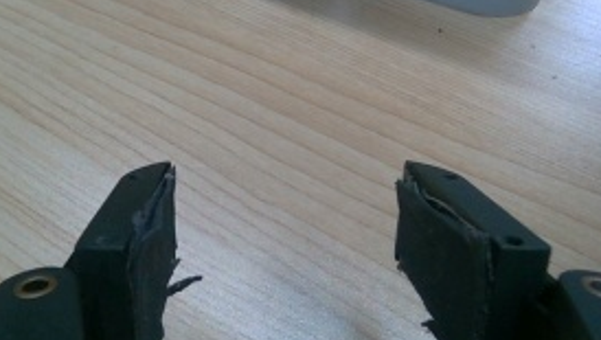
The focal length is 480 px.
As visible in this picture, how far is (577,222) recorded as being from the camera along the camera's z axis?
154mm

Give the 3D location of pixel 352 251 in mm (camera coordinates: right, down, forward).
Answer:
(15, 24, 145)

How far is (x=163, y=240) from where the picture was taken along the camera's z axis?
86 millimetres

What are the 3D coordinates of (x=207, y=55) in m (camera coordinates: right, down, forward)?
(-0.039, -0.048, 0.196)

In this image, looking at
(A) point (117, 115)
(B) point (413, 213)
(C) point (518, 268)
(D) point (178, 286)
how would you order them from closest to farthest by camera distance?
(C) point (518, 268) < (B) point (413, 213) < (D) point (178, 286) < (A) point (117, 115)

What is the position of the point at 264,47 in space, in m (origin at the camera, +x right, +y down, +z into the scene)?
(-0.016, -0.052, 0.200)

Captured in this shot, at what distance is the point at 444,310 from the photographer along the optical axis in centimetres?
8.6

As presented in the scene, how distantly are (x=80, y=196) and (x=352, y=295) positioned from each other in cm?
9.3

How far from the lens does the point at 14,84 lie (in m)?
0.184

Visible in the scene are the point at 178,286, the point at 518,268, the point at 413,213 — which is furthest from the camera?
the point at 178,286

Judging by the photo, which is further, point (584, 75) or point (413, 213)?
point (584, 75)

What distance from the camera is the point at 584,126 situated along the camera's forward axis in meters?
0.178

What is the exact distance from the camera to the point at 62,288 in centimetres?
6.2

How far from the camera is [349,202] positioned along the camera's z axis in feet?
0.509

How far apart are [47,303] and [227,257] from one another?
8.4 centimetres

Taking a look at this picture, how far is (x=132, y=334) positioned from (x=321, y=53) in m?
0.152

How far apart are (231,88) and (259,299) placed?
0.086 metres

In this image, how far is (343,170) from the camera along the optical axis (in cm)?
16.3

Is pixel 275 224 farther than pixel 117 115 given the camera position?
No

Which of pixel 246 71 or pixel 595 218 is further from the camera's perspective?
pixel 246 71

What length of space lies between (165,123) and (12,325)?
12.5cm

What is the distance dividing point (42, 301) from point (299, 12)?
182 millimetres

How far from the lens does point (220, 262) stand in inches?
5.54
